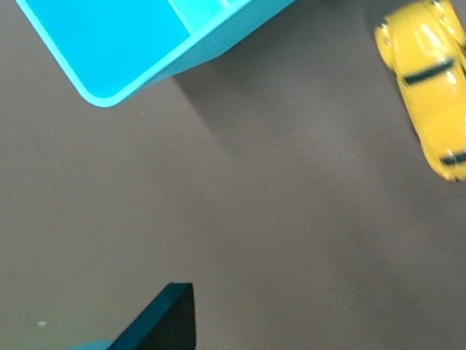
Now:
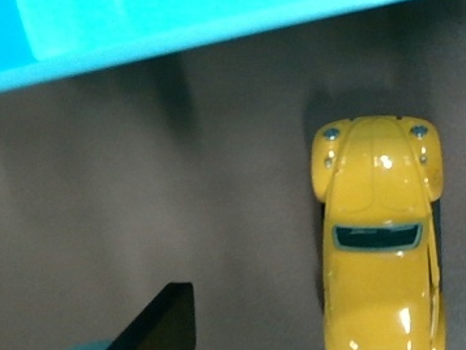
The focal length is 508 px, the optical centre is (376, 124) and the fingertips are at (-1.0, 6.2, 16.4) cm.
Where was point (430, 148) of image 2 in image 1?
[445, 9]
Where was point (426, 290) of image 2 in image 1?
out of view
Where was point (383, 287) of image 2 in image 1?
[442, 101]
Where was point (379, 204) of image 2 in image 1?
[424, 53]
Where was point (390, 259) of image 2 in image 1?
[440, 82]
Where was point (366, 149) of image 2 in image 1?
[405, 24]
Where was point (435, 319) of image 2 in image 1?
out of view
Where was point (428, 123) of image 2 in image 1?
out of view
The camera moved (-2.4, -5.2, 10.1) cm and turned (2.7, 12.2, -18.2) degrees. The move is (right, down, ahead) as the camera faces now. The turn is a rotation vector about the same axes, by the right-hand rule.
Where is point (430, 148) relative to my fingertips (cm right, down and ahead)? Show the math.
Same point in image 1: (445, 9)
Lens distortion: small
Corrected for the turn = (445, 9) rotated by (-2.7, -12.2, 18.2) degrees = (366, 45)
Disparity in y = 45 - 148 = -103 px
Pixels from centre = 45 - 124 = -79 px
Depth = (focal length * move down - pixels from centre * move ahead) / disparity = (508 * (-5.2) - (-79) * 10.1) / (-103) = (-2641.6 - (-797.9)) / (-103) = -1843.7 / (-103) = 17.9 cm
Right of the camera = (x - centre x) * depth / focal length = (430 - 376) * 17.9 / 508 = 1.9 cm
Down from the camera = (y - centre y) * depth / focal length = (148 - 124) * 17.9 / 508 = 0.8 cm
Offset = (right, down, depth) - fingertips = (1.9, 0.8, 17.9) - (-1.0, 6.2, 16.4) = (2.9, -5.4, 1.5) cm
Between the fingers? no
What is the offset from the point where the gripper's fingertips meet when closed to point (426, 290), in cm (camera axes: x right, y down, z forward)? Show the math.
Same point in image 1: out of view, so can't triangulate
Depth by eye ~ 17.3 cm
Right of the camera = (x - centre x) * depth / focal length = (426 - 376) * 17.3 / 508 = 1.7 cm
Down from the camera = (y - centre y) * depth / focal length = (290 - 124) * 17.3 / 508 = 5.7 cm
Offset = (right, down, depth) - fingertips = (1.7, 5.7, 17.3) - (-1.0, 6.2, 16.4) = (2.7, -0.5, 0.9) cm
Between the fingers? maybe
